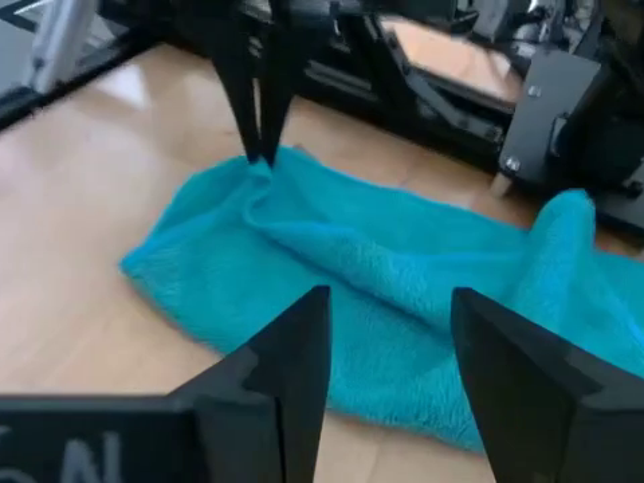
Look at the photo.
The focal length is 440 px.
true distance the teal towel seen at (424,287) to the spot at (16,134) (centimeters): 26.7
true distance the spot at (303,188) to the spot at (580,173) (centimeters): 18.8
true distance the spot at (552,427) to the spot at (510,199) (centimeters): 26.4
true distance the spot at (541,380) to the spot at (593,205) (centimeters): 23.8
